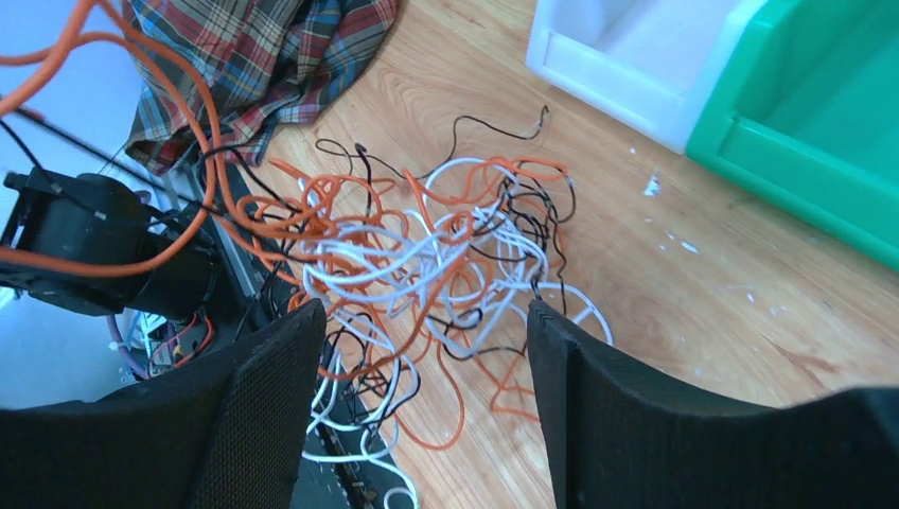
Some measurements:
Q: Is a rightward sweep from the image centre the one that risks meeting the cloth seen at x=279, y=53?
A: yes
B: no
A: B
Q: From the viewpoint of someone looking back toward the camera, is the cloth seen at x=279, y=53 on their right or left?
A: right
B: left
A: A
